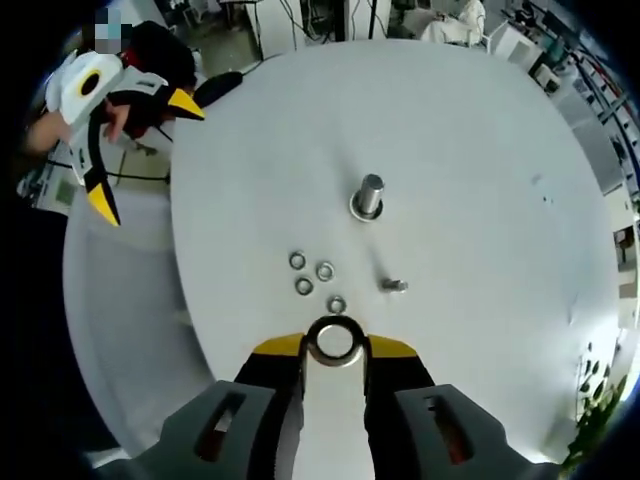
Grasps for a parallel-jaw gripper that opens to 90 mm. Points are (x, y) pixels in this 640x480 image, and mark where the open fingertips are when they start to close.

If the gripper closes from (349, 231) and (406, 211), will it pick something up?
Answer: No

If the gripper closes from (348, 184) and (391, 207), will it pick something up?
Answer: Yes

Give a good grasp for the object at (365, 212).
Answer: [[348, 191], [388, 205]]

